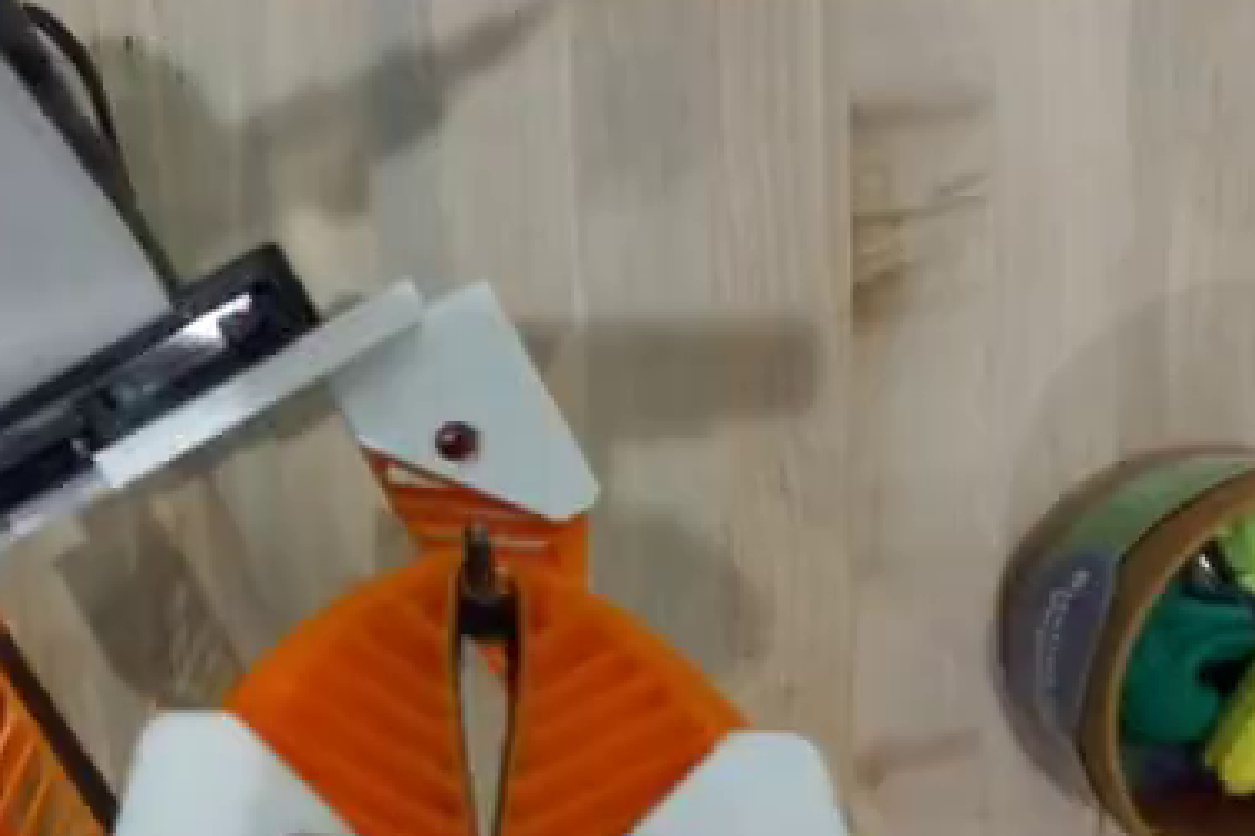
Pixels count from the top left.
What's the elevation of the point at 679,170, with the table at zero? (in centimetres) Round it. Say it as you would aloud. zero centimetres
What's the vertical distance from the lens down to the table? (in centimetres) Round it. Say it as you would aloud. forty-three centimetres
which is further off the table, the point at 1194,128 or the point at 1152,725 the point at 1152,725
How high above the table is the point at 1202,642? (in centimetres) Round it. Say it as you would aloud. five centimetres
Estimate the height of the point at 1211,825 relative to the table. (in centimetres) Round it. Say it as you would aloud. five centimetres
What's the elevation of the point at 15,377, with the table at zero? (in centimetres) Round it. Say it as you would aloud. twenty centimetres
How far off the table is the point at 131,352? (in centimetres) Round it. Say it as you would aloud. nineteen centimetres
